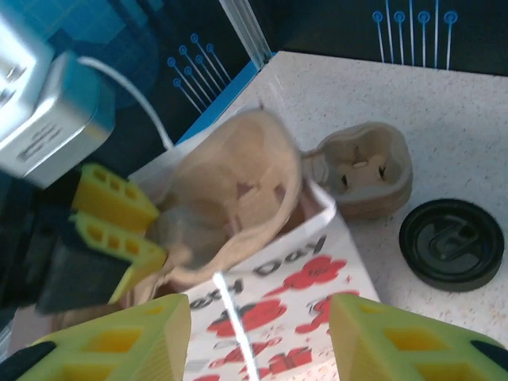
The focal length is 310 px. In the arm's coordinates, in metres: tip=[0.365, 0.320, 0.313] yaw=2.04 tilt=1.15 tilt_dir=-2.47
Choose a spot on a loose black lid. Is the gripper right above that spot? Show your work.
Loose black lid: at (452, 244)
Where the gripper would land: below the image
Offset right in the image ≈ 0.103 m
Offset up in the image ≈ 0.121 m
Image right, in the arm's axes = (cos(yaw), sin(yaw)) = (cos(2.04), sin(2.04)) = (-0.452, 0.892)
Image up, in the arm's axes = (-sin(yaw), cos(yaw)) = (-0.892, -0.452)
Move = offset right × image right + offset up × image up = 0.103 × (-0.452, 0.892) + 0.121 × (-0.892, -0.452) = (-0.154, 0.037) m
Goal = tip + move = (0.365, 0.320) + (-0.154, 0.037) = (0.211, 0.357) m
Length of the move = √((-0.154)² + 0.037²) = 0.158 m
Lined up (within 0.02 m)? 0.158 ≥ 0.02, so no
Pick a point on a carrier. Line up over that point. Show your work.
Carrier: at (231, 182)
Where the gripper would land: below the image
Offset right in the image ≈ -0.051 m
Offset up in the image ≈ 0.116 m
Image right, in the arm's axes = (cos(yaw), sin(yaw)) = (cos(2.04), sin(2.04)) = (-0.452, 0.892)
Image up, in the arm's axes = (-sin(yaw), cos(yaw)) = (-0.892, -0.452)
Move = offset right × image right + offset up × image up = -0.051 × (-0.452, 0.892) + 0.116 × (-0.892, -0.452) = (-0.080, -0.098) m
Goal = tip + move = (0.365, 0.320) + (-0.080, -0.098) = (0.285, 0.222) m
Length of the move = √((-0.080)² + (-0.098)²) = 0.127 m
Lined up before the move (within 0.02 m)? 0.127 ≥ 0.02, so no
